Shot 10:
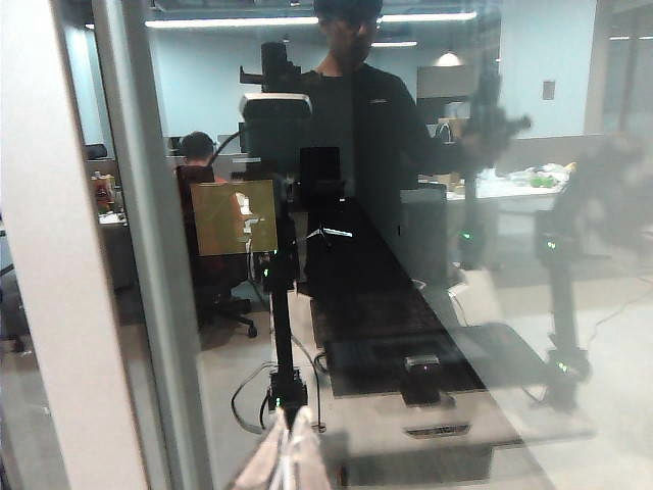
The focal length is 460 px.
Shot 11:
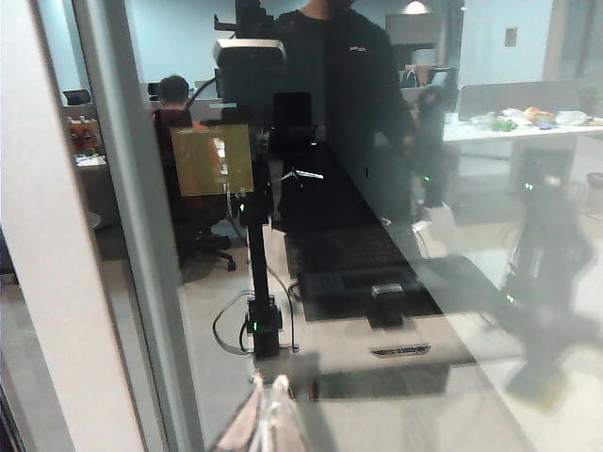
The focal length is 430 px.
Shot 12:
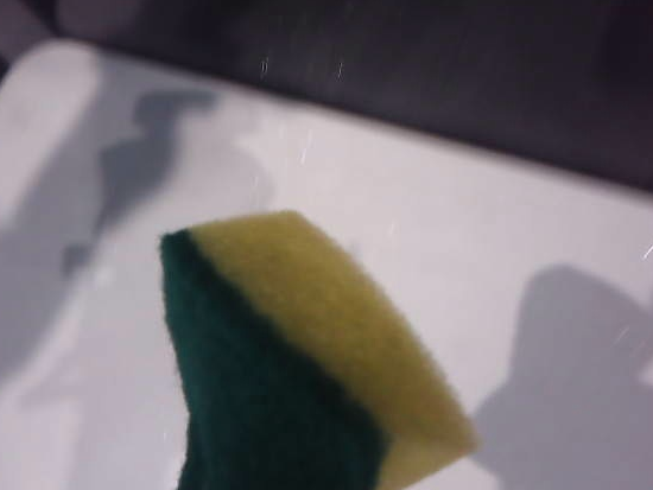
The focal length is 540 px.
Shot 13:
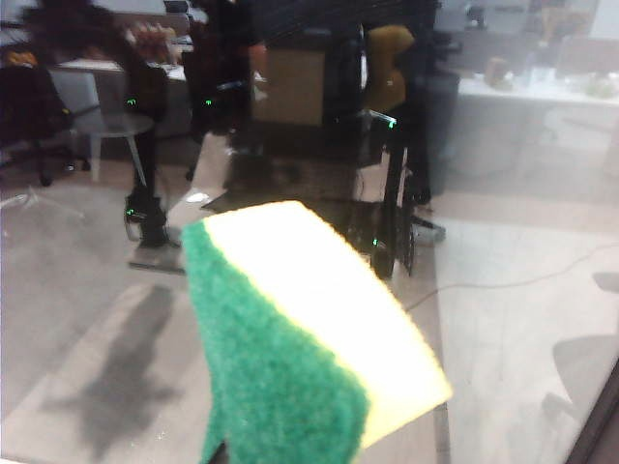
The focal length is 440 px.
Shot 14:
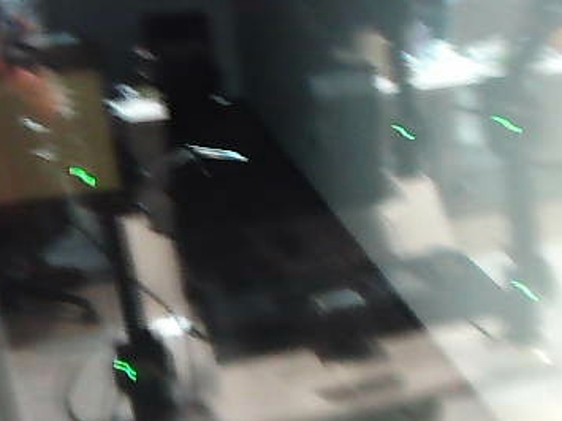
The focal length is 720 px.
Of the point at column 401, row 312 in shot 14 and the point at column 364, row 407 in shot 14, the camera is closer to the point at column 364, row 407 in shot 14.
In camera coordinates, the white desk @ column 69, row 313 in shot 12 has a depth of 14 inches.
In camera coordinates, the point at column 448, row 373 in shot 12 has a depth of 13 inches.
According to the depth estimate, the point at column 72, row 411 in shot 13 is 30 inches from the camera.
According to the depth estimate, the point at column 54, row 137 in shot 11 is 7 inches from the camera.
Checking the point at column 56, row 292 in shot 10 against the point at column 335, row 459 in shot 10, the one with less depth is the point at column 56, row 292 in shot 10.
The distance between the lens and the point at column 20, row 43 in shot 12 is 18 inches.
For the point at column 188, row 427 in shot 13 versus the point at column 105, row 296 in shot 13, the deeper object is the point at column 105, row 296 in shot 13.
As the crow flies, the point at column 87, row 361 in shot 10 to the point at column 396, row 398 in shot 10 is 39 inches.
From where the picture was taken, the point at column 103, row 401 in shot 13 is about 30 inches away.
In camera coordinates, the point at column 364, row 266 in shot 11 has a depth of 51 inches.
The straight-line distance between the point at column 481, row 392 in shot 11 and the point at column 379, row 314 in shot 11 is 12 inches.
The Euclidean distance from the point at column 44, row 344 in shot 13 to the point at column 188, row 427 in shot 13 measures 15 inches.
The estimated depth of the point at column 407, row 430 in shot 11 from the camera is 33 inches.
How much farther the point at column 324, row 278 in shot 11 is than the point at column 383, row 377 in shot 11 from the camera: 12 inches.
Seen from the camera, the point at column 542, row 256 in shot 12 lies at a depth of 13 inches.
